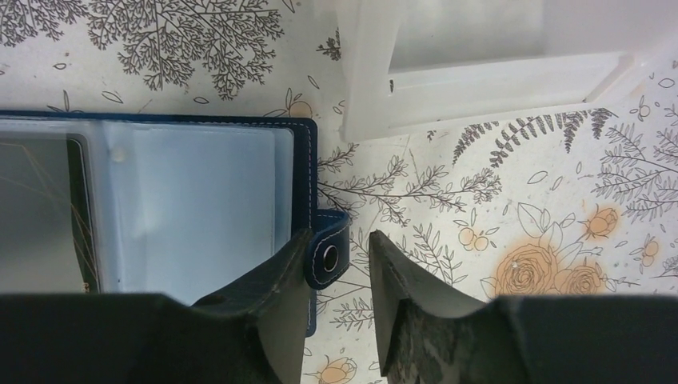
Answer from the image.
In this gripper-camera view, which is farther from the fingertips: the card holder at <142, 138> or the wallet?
The card holder.
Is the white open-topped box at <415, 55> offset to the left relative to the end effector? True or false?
False.
